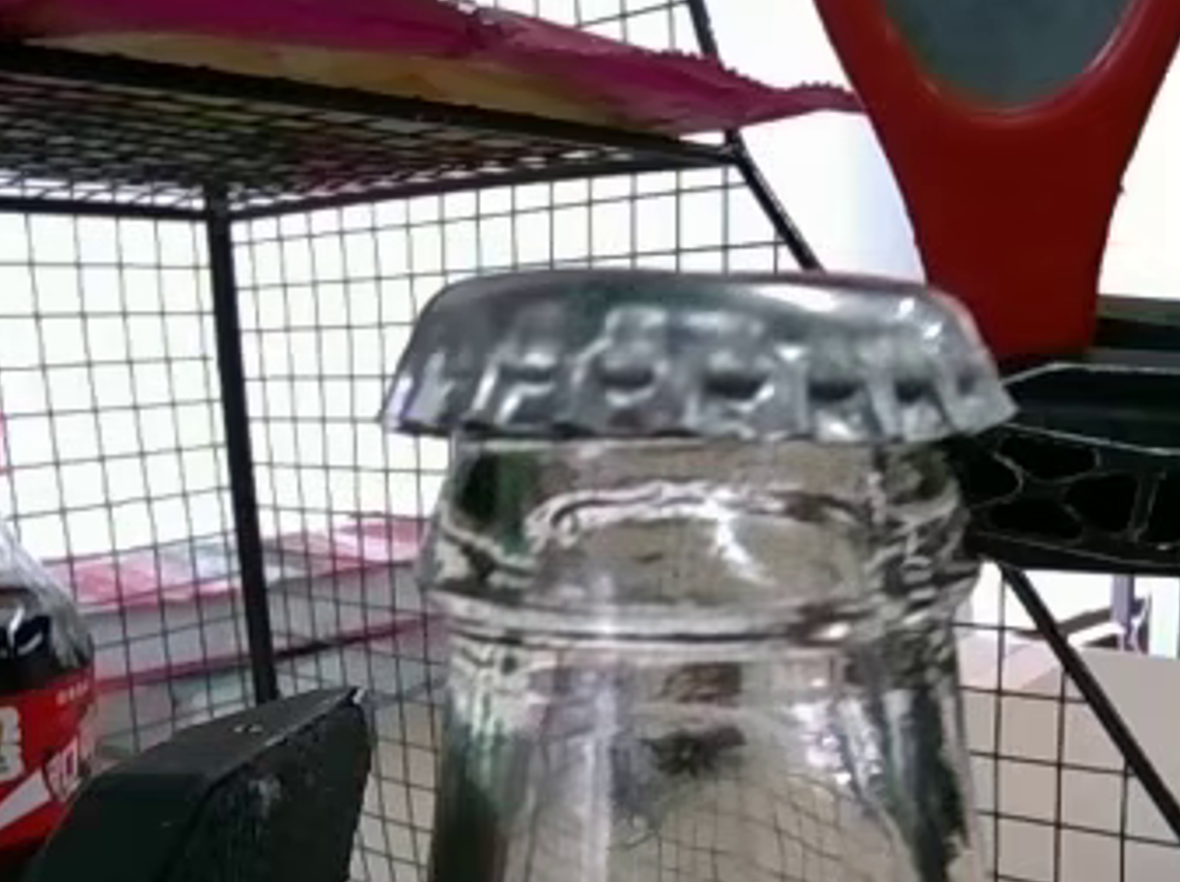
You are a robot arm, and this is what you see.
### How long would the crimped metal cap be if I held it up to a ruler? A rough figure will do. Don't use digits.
Three centimetres.

